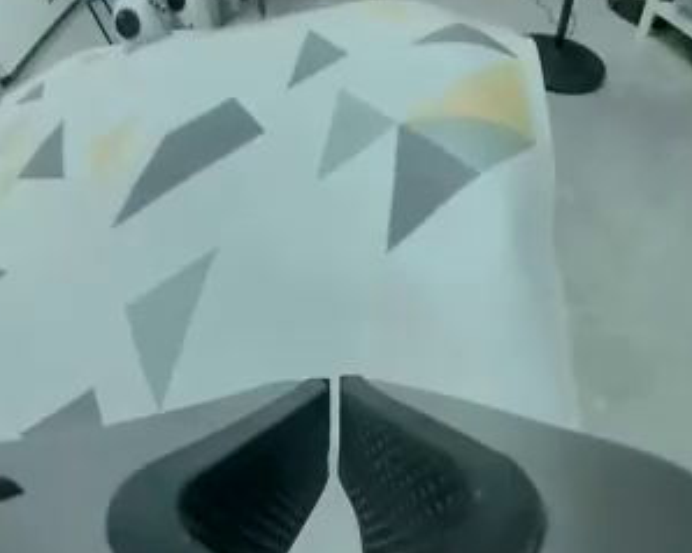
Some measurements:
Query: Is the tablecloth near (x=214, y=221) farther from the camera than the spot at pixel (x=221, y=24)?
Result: No
